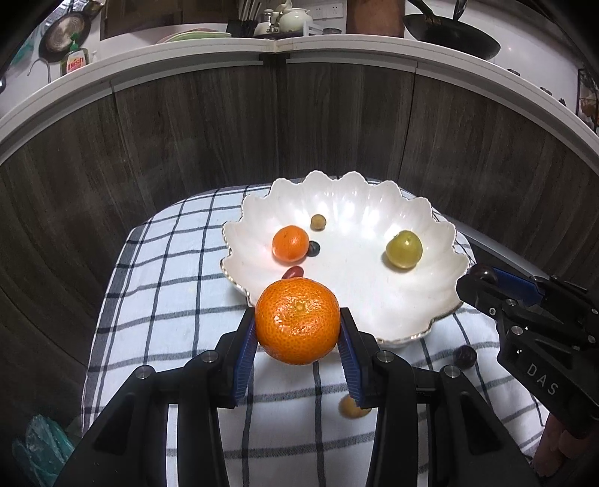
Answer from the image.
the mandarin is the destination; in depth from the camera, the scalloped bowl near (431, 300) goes closer
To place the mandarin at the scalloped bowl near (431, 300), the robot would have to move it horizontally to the right in the image.
